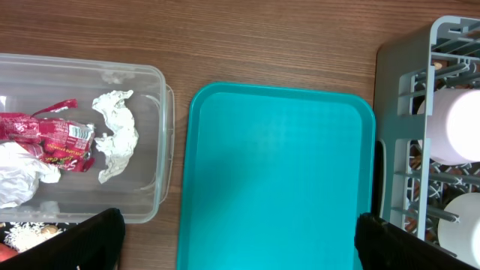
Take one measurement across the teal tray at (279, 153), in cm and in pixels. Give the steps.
Real size ~ 30.5 cm
Opposite edges: (183, 174), (370, 188)
Size in the image = sqrt((370 - 183)**2 + (188 - 174)**2) = 188 px
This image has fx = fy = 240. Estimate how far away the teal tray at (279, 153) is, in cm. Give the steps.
Distance from the camera = focal length * real size / size in the image = 240 * 30.5 / 188 = 38.9 cm
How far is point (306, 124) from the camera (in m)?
0.405
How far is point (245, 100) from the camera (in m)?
0.397
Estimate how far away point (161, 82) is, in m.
0.288
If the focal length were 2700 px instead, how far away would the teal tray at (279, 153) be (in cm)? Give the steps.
Distance from the camera = focal length * real size / size in the image = 2700 * 30.5 / 188 = 438.0 cm
